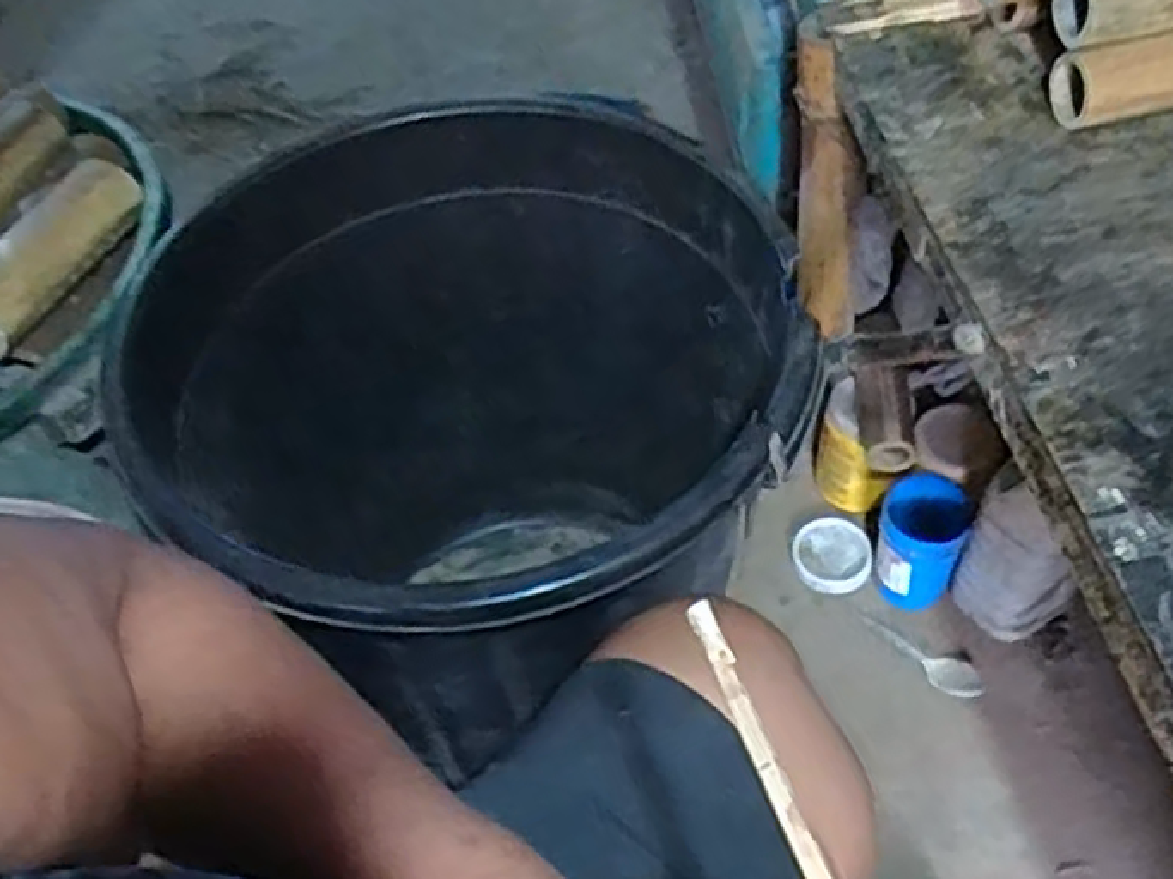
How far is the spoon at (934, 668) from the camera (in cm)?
112.5
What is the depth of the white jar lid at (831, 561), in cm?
120.3
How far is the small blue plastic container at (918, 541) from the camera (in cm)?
113.9
